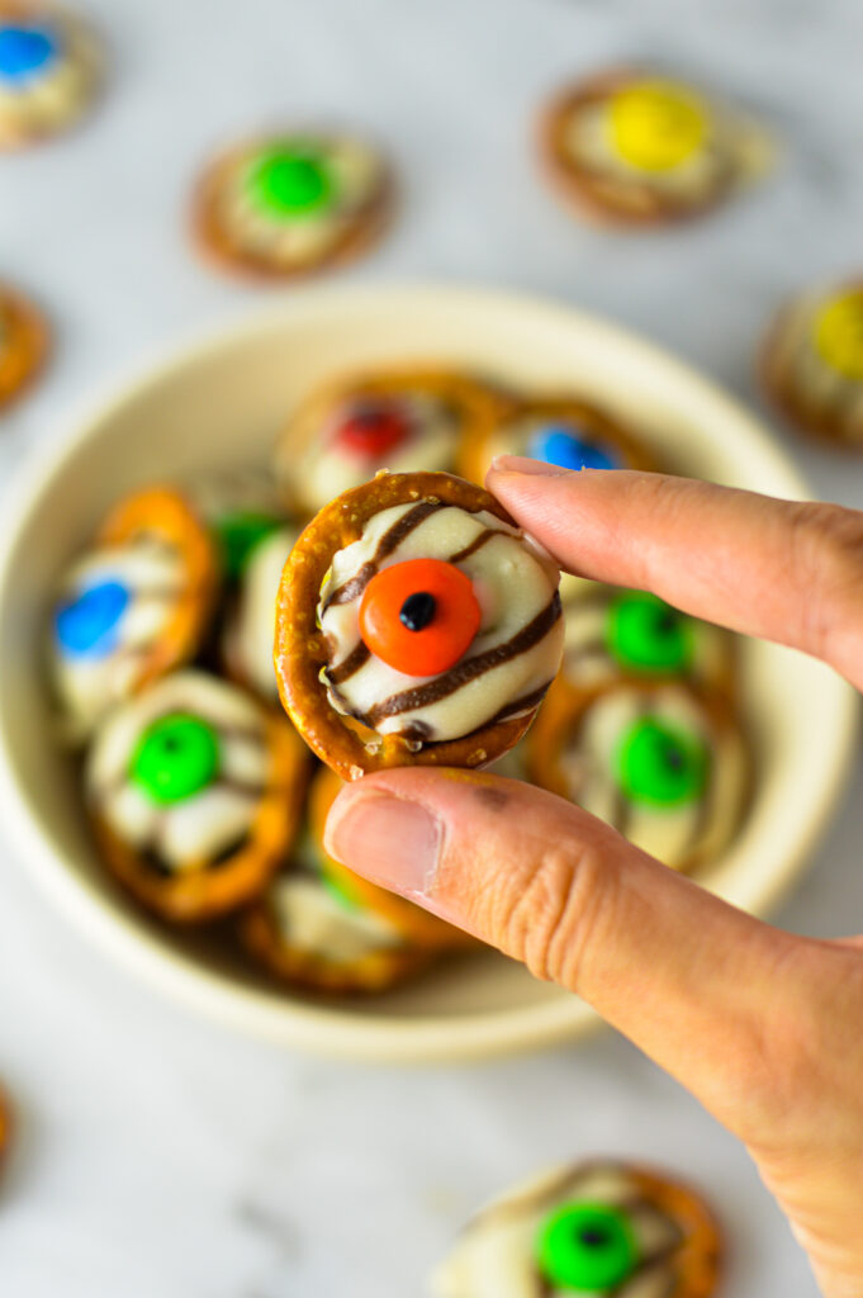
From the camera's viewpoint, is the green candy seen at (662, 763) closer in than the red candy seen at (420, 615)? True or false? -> false
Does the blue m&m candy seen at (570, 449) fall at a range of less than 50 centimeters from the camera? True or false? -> true
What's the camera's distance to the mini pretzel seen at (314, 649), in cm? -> approximately 19.8 centimeters
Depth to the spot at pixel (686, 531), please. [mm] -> approximately 209 millimeters
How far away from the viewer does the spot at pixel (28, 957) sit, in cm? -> approximately 27.9 centimeters
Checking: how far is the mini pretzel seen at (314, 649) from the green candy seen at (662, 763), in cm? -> approximately 6.9 centimeters
